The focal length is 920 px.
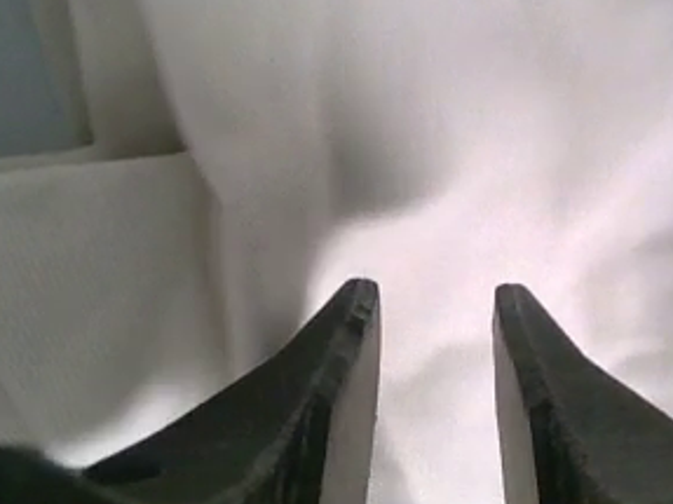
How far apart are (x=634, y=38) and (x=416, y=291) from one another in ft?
0.192

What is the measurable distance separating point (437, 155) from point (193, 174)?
0.135 ft

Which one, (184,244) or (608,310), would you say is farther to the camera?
(608,310)

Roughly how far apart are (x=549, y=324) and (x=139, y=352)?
63mm

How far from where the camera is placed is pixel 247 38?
0.130m

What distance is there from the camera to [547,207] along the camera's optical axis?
6.56 inches

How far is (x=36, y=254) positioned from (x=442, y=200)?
66 millimetres

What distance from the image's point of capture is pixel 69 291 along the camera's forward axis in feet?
0.450

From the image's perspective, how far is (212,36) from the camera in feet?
0.420

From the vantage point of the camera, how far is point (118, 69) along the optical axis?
13.8cm

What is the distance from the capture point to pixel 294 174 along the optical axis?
0.143m

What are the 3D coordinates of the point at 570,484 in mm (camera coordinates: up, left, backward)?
(-18, -18, -71)

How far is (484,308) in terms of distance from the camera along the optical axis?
0.175m

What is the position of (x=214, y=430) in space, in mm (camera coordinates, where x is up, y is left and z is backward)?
(-16, 11, -89)

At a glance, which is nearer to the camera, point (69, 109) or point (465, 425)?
point (69, 109)

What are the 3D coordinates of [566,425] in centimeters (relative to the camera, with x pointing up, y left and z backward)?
(-1.6, -2.2, -8.5)

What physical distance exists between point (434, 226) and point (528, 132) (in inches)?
0.92

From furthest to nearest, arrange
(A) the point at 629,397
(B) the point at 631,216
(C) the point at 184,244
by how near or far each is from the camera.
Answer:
(B) the point at 631,216 → (C) the point at 184,244 → (A) the point at 629,397

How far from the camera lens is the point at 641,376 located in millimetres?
192

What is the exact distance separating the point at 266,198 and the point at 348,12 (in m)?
0.031

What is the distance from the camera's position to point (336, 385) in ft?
0.333

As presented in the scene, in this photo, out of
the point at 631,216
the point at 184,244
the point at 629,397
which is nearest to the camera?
the point at 629,397
